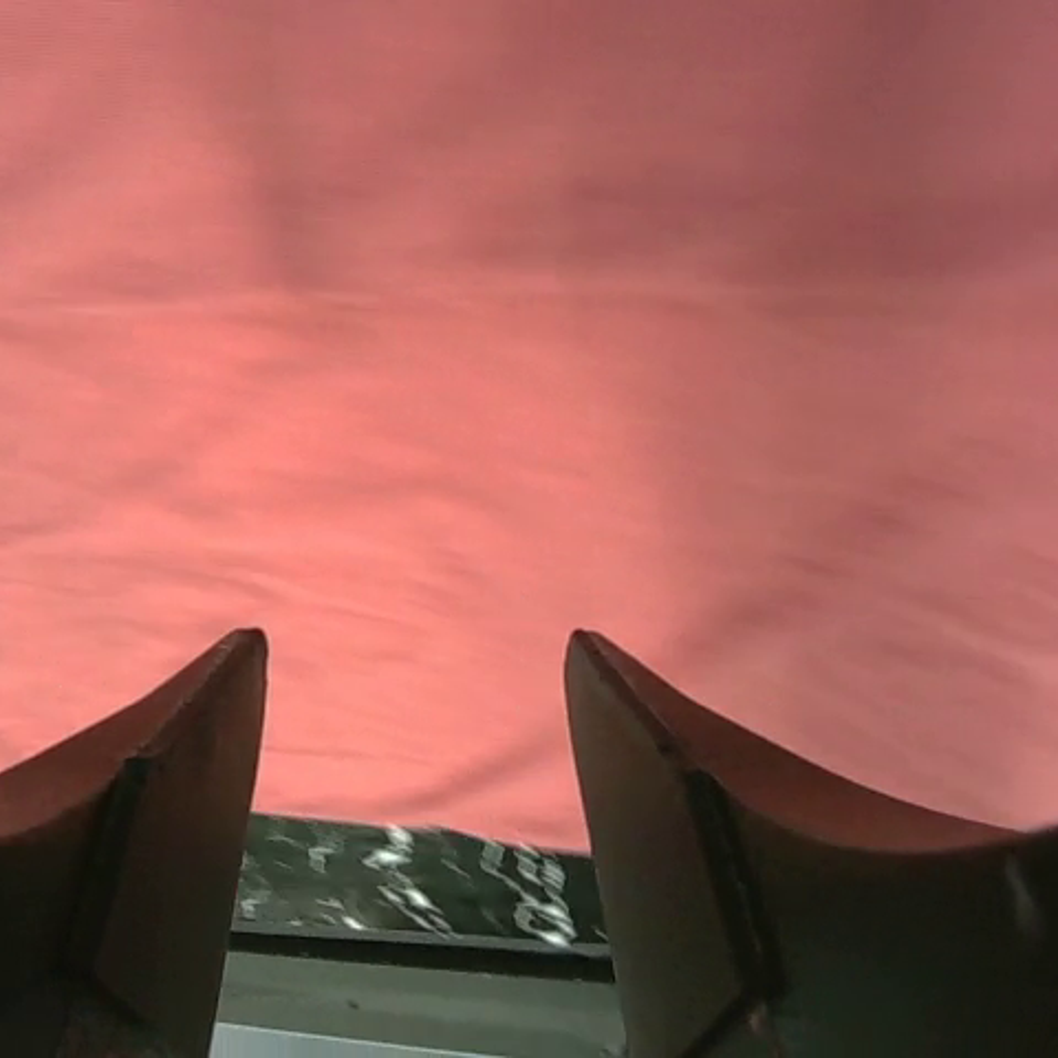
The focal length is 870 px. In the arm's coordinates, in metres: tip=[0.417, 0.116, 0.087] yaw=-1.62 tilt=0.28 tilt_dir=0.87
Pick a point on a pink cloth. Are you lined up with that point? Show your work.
Pink cloth: at (417, 336)
Spot straight below the gripper: (489, 404)
Gap right in the image ≈ -0.017 m
Gap up in the image ≈ 0.017 m
Image right, in the arm's axes = (cos(yaw), sin(yaw)) = (cos(-1.62), sin(-1.62)) = (-0.049, -0.999)
Image up, in the arm's axes = (-sin(yaw), cos(yaw)) = (0.999, -0.049)
Move = gap right · image right + gap up · image up = -0.017 · (-0.049, -0.999) + 0.017 · (0.999, -0.049) = (0.018, 0.016) m
Target = tip + move = (0.417, 0.116) + (0.018, 0.016) = (0.435, 0.132) m
Distance to move = √(0.018² + 0.016²) = 0.024 m
Lined up (within 0.02 m)? 0.024 ≥ 0.02, so no
